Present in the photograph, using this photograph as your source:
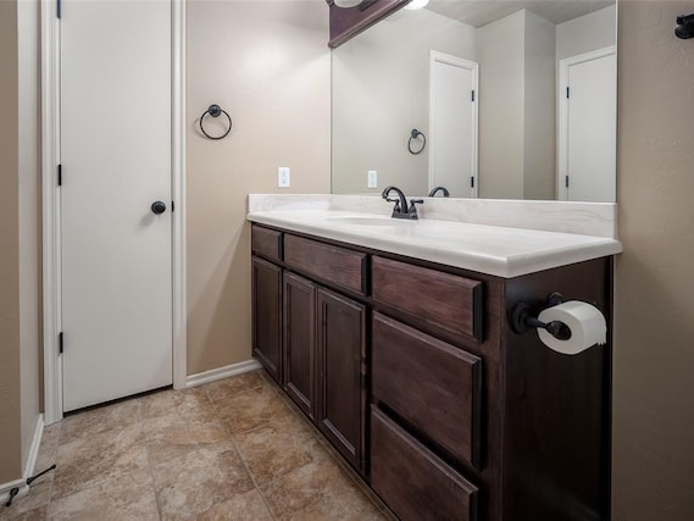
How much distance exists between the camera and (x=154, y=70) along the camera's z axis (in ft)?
6.13

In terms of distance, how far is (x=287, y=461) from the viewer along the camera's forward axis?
1532mm

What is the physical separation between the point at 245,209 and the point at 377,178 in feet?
2.40

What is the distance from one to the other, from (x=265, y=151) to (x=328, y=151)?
1.35ft

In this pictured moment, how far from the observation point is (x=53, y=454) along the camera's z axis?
60.9 inches

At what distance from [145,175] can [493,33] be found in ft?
5.24

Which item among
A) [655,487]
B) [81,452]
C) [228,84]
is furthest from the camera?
[228,84]

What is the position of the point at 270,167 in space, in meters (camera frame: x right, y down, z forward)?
(-0.42, -0.51, 2.23)

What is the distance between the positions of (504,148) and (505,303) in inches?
34.9

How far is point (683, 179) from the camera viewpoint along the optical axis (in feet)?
3.27

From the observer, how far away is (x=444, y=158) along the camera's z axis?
1.80m

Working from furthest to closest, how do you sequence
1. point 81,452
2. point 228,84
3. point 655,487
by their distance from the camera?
point 228,84 → point 81,452 → point 655,487

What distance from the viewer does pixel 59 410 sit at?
1.77m

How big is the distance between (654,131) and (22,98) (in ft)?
6.16

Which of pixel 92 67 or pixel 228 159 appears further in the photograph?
pixel 228 159

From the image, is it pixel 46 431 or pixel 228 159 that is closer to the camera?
pixel 46 431

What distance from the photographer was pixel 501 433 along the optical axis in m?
0.84

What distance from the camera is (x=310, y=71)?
2325 millimetres

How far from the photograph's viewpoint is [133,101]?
6.01ft

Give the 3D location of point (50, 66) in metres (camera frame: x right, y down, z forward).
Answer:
(-1.20, -0.78, 1.63)

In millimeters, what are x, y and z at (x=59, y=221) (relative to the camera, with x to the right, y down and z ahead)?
(-1219, -165, 1708)

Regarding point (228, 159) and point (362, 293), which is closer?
point (362, 293)

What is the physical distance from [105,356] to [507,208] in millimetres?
1847
